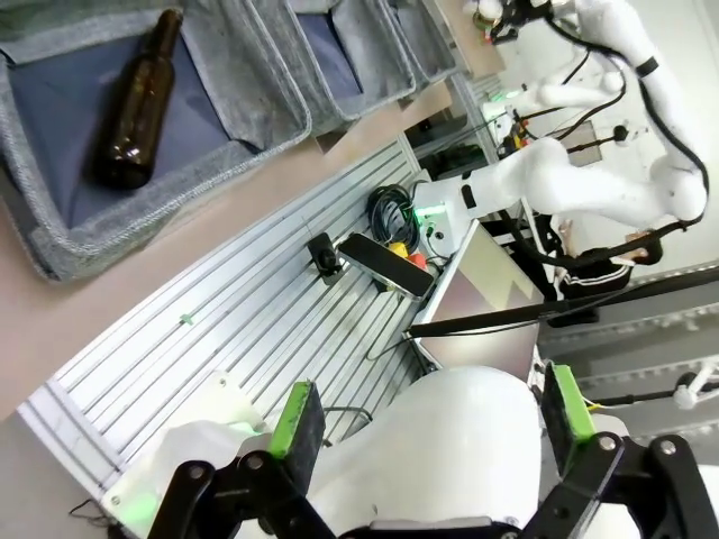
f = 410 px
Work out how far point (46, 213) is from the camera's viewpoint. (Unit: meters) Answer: 0.184 m
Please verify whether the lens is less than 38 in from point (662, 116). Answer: Yes
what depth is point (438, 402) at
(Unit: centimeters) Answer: 26.4 cm
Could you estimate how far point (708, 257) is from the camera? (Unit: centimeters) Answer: 261.2 cm
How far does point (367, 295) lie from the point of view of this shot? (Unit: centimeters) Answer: 80.5 cm
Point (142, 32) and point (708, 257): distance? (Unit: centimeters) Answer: 398.7 cm
